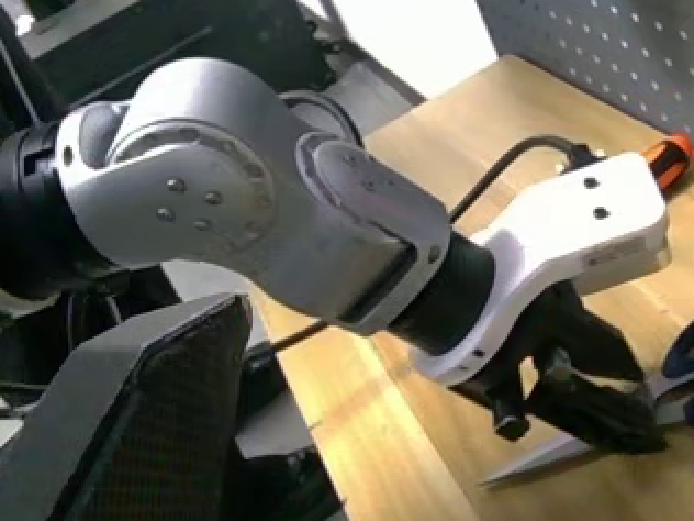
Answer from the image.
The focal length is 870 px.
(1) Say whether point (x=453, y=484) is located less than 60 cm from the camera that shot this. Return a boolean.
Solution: True
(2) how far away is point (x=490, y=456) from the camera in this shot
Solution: Approximately 41.0 cm
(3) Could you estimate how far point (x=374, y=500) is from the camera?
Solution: Approximately 42.6 cm
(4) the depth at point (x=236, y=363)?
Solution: Approximately 10.3 cm
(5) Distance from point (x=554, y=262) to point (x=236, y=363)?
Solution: Approximately 24.3 cm
